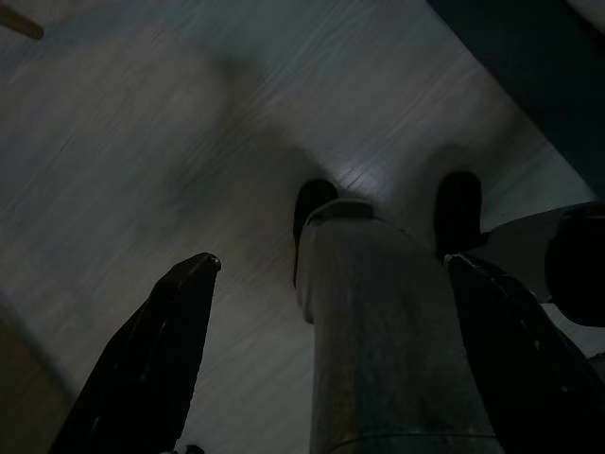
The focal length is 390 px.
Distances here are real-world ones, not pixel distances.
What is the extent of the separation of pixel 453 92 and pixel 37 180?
66.9 cm

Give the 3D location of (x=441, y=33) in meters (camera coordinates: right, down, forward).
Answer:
(0.200, -0.284, 0.567)

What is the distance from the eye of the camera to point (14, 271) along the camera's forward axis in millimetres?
651

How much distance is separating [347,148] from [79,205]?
0.443 m

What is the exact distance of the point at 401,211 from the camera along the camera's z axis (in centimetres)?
62.9

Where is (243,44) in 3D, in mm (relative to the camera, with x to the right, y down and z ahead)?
(-93, -268, 570)

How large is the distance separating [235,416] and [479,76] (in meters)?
0.709

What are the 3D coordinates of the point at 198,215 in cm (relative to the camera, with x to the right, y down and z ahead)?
(-17.5, -1.8, 63.3)

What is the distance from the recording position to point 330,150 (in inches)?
23.82

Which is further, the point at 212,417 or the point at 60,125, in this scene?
the point at 212,417

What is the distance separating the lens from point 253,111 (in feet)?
1.942

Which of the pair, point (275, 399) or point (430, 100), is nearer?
point (430, 100)

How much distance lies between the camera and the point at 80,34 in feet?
1.872

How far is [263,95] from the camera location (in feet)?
1.923

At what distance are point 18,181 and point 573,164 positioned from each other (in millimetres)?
874

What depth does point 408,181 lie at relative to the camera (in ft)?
2.023

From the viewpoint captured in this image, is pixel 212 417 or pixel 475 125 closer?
pixel 475 125

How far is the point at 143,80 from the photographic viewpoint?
1.915 ft

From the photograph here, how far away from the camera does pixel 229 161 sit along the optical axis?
0.611 meters

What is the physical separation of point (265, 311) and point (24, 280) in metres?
0.413

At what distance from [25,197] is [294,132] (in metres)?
0.450
